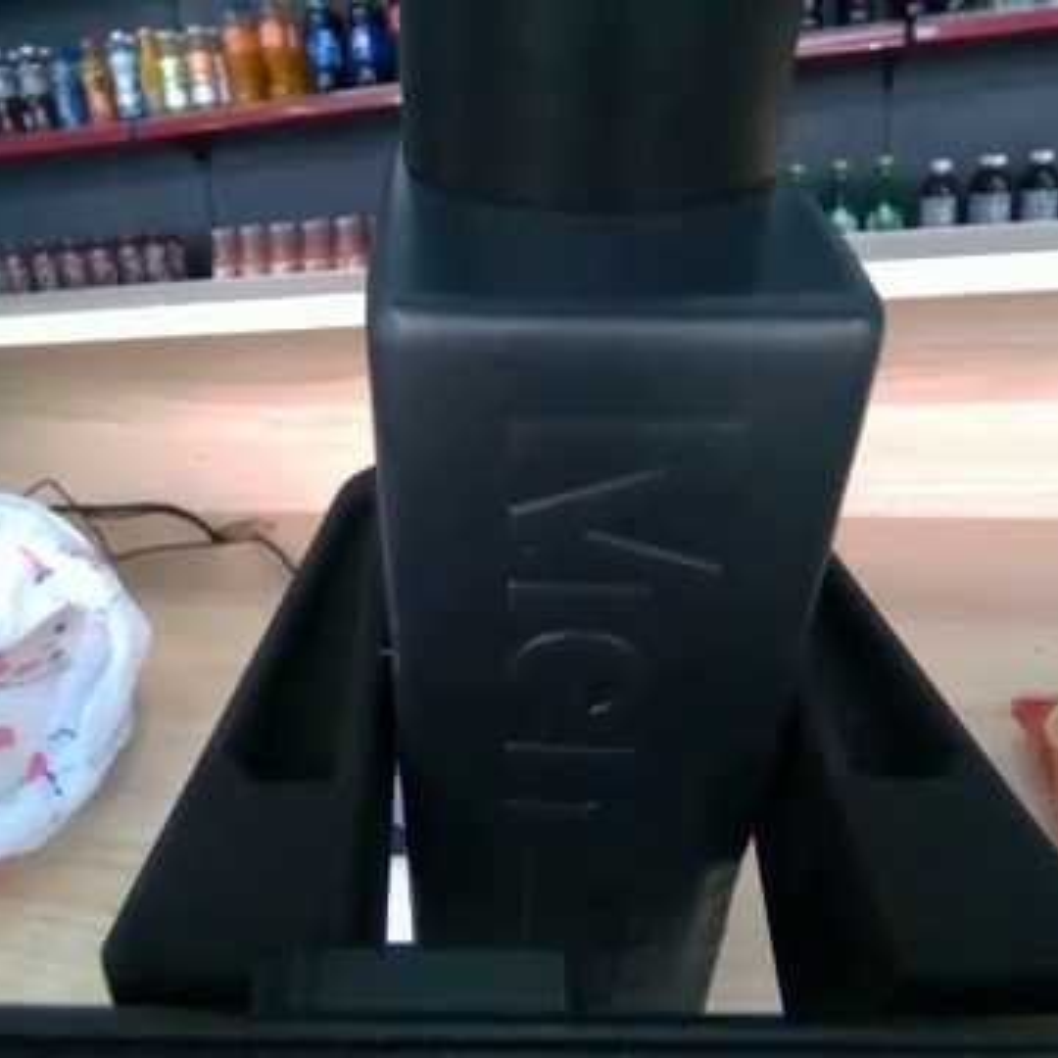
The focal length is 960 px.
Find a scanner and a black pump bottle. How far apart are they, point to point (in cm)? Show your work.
Scanner: at (583, 636), depth ≈ 7.7 cm
Black pump bottle: at (627, 307), depth ≈ 6.2 cm
Offset across the image ≈ 2.3 cm
Depth offset = 7.7 − 6.2 = 1.5 cm
Total distance = √(offset across the image² + depth offset²) = √(2.3² + 1.5²) = 2.7 cm
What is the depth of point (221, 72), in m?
2.05
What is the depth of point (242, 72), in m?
2.03
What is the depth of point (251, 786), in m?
0.08
